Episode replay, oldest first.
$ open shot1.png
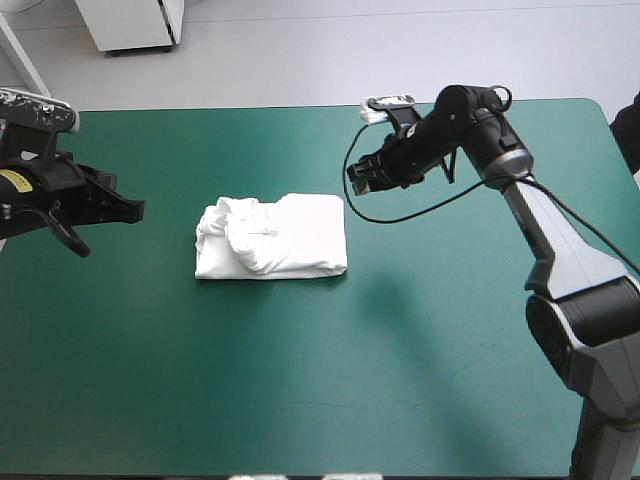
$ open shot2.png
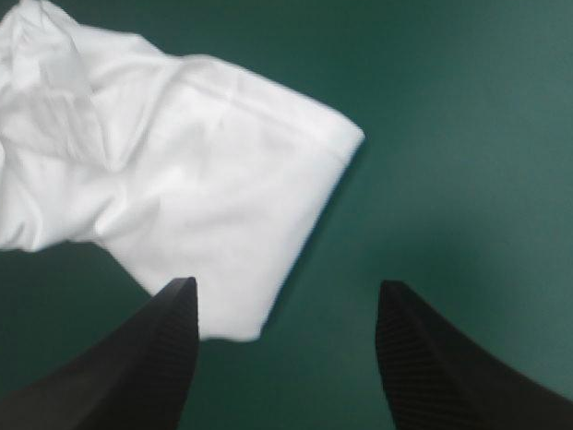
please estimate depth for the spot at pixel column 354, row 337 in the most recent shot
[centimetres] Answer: 26.9 cm.
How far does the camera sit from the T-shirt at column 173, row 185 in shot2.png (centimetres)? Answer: 29.4 cm.
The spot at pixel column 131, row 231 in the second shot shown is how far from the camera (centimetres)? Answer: 30.4 cm.
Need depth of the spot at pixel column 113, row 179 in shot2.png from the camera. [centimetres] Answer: 30.8 cm.
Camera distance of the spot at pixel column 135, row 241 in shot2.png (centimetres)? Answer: 30.3 cm.
